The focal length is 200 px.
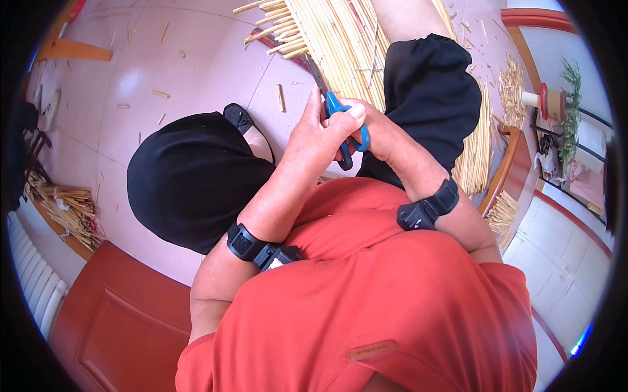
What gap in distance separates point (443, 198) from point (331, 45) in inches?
10.63

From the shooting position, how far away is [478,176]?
811 mm

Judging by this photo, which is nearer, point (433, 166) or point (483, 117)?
point (433, 166)

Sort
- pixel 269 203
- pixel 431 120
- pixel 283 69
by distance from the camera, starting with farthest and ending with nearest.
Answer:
pixel 283 69, pixel 431 120, pixel 269 203

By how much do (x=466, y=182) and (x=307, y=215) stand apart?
3.020 feet

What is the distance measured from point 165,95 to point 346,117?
596 millimetres

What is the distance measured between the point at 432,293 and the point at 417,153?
155 millimetres

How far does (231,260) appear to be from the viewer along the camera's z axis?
0.723ft

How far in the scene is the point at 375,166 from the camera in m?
0.345

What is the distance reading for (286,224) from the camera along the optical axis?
233mm

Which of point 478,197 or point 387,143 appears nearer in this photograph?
point 387,143

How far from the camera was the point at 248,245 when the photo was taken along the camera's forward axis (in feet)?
0.703

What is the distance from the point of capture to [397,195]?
11.86 inches

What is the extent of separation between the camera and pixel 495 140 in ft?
2.626

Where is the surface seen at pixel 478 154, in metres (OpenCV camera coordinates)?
(0.832, -0.168, 0.748)

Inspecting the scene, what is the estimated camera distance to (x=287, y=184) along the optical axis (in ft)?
0.680

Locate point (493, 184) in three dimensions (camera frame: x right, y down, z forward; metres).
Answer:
(0.982, -0.018, 0.766)

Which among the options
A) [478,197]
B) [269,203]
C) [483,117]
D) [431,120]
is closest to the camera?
[269,203]

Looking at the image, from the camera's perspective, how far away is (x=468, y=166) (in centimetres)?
75.3

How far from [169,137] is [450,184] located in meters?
0.340

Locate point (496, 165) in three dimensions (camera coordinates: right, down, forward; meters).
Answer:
(1.182, -0.143, 0.889)

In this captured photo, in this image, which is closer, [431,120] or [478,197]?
[431,120]

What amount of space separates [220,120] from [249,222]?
154 millimetres
